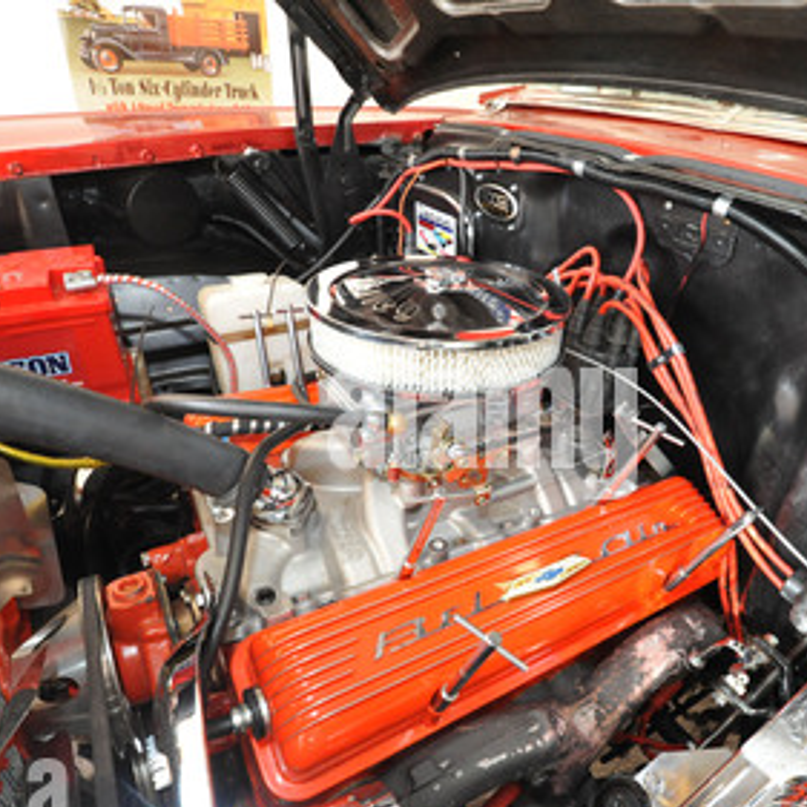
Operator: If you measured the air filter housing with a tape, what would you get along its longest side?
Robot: Judging from the image, the air filter housing is about 0.219 metres long.
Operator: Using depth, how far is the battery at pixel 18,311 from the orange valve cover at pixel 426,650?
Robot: From the battery at pixel 18,311 to the orange valve cover at pixel 426,650 it is 0.605 metres.
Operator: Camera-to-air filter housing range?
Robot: The z-distance from the camera to the air filter housing is 0.649 metres.
